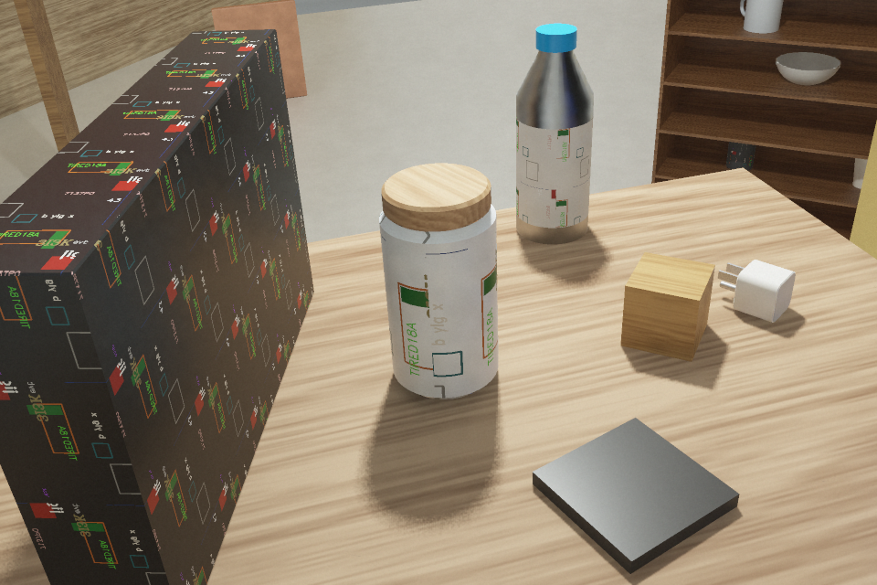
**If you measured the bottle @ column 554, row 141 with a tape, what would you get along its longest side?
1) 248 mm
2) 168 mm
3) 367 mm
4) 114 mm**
2

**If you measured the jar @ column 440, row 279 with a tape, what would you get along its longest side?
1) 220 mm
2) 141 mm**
2

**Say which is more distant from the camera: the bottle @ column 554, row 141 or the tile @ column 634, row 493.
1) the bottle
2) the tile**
1

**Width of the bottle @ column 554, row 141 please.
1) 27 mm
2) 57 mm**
2

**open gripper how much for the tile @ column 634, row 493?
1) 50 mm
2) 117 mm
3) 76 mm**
3

